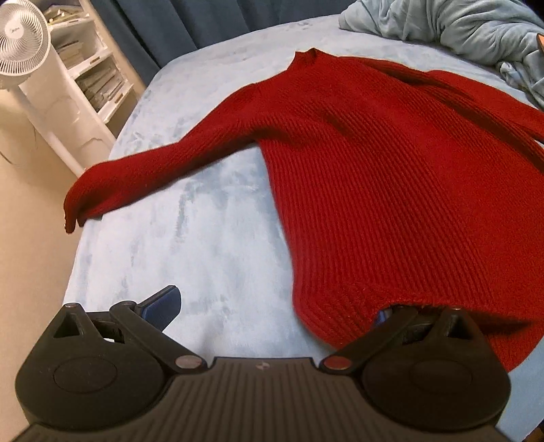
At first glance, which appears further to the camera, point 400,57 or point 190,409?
point 400,57

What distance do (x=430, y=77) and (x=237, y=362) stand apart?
46.2cm

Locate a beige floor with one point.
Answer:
(27,238)

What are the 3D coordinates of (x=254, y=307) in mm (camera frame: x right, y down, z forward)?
(-10, 69, 215)

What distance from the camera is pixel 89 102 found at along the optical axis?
2.362 ft

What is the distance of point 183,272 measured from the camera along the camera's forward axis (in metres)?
0.259

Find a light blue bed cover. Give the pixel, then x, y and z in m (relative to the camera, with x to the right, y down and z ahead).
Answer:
(190, 238), at (-0.088, 0.011, 0.286)

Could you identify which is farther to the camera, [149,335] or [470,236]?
[470,236]

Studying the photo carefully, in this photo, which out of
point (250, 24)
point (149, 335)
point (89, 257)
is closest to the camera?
point (149, 335)

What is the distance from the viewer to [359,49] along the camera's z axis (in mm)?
535

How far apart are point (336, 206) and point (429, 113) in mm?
201

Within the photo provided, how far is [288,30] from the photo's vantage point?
2.652 feet

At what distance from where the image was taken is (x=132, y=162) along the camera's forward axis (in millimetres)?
339

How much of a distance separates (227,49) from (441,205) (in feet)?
3.261

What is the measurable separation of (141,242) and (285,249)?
0.626 feet

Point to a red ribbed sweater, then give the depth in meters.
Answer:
(374,163), 0.243 meters

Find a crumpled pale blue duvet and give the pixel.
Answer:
[458,27]

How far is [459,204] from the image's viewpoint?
0.184m

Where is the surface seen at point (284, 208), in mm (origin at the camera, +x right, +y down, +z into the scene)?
(18, -21, 261)

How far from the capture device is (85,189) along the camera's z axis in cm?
33.4

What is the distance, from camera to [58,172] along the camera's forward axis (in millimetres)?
728

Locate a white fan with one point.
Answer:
(20, 40)
